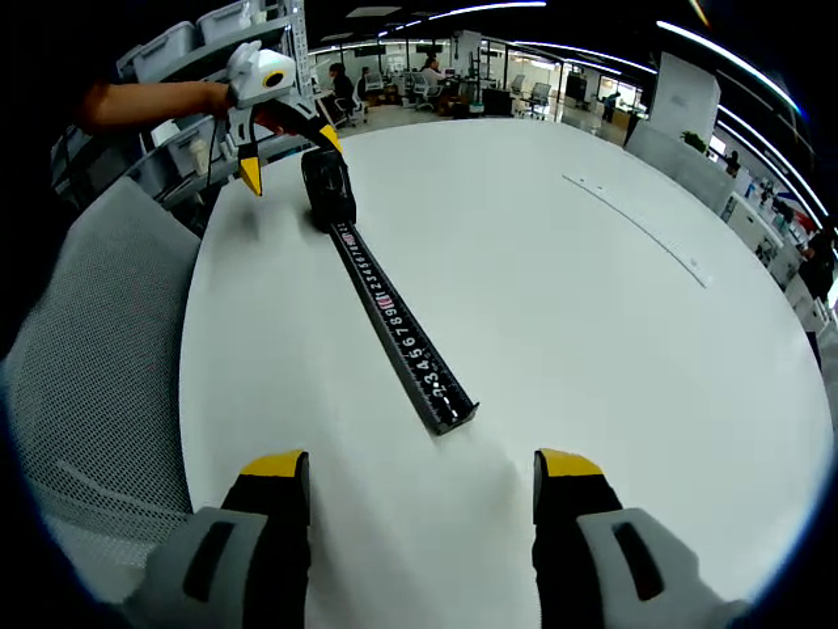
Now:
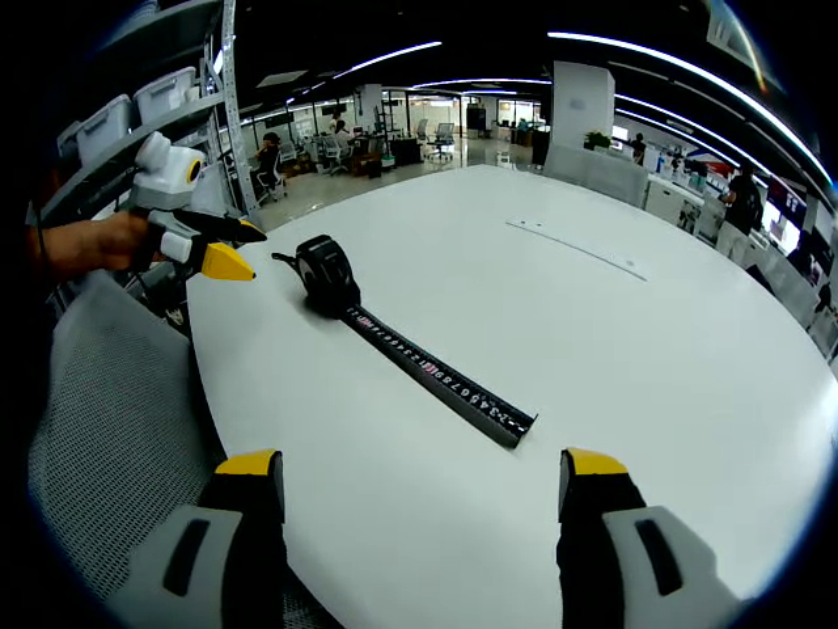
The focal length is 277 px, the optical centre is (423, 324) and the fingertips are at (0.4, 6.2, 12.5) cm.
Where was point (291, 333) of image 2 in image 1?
[281, 240]
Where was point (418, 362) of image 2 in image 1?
[375, 291]
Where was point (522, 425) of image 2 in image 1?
[457, 408]
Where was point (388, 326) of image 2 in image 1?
[367, 249]
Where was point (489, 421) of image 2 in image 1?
[417, 389]
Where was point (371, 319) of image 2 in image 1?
[356, 237]
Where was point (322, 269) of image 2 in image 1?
[315, 178]
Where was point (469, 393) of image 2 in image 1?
[413, 344]
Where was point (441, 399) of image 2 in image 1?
[383, 343]
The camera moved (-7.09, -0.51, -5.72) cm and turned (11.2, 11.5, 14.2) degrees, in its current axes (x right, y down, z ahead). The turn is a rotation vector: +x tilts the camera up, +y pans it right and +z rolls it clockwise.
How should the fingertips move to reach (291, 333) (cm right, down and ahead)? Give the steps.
Same point in image 1: (281, 240)
Lens distortion: too large to triangulate
Depth ≈ 30.3 cm
Right of the camera ≈ -15.8 cm
Down from the camera ≈ 1.1 cm
Offset = (right, down, depth) − fingertips = (-15.8, 1.1, 30.3) − (0.4, 6.2, 12.5) = (-16.2, -5.1, 17.8) cm
Is that point where the fingertips would close? no
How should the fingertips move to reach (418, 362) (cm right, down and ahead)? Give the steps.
Same point in image 1: (375, 291)
Lens distortion: small
Corrected for the turn = (375, 291) rotated by (-11.2, -11.5, -14.2) degrees = (315, 365)
Disparity in x = 315 − 418 = -103 px
Pixels from centre = 315 − 423 = -108 px
Depth = (focal length × move right − pixels from centre × move ahead) / disparity = (277 × (-7.09) − (-108) × (-5.72)) / (-103) = (-1963.93 − 617.76) / (-103) = -2581.69 / (-103) = 25.1 cm
Right of the camera = (x − centre x) × depth / focal length = (418 − 423) × 25.1 / 277 = -0.5 cm
Down from the camera = (y − centre y) × depth / focal length = (362 − 324) × 25.1 / 277 = 3.4 cm
Offset = (right, down, depth) − fingertips = (-0.5, 3.4, 25.1) − (0.4, 6.2, 12.5) = (-0.9, -2.8, 12.6) cm
Is that point where the fingertips would close? no
